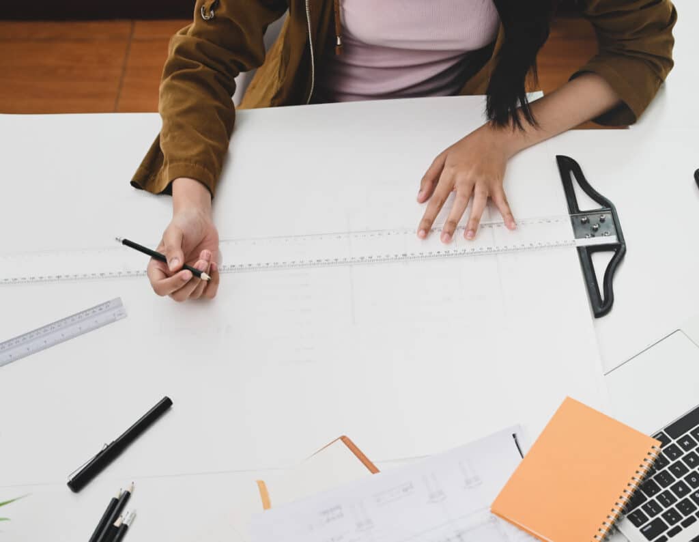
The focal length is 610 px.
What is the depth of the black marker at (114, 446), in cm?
71.5
